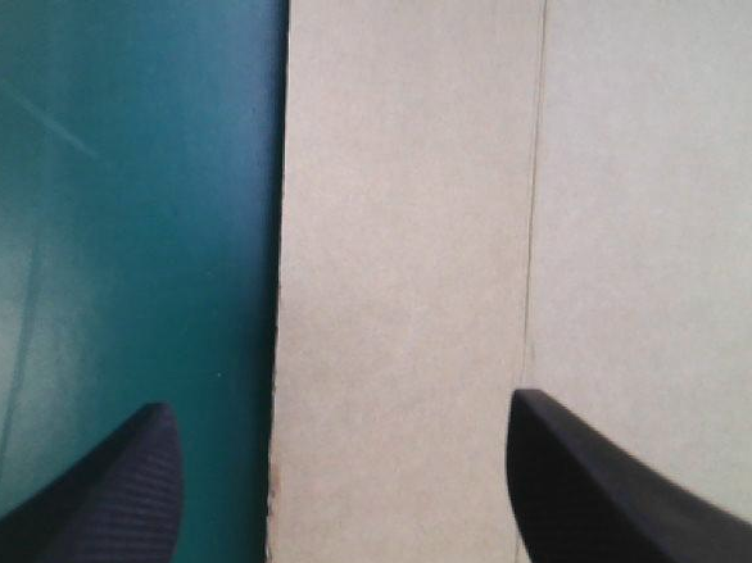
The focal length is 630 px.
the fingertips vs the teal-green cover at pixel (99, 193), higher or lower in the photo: lower
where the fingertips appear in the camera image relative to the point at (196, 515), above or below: above
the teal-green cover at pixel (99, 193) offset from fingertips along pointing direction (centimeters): 12.1
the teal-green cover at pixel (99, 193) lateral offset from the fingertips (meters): left 0.084
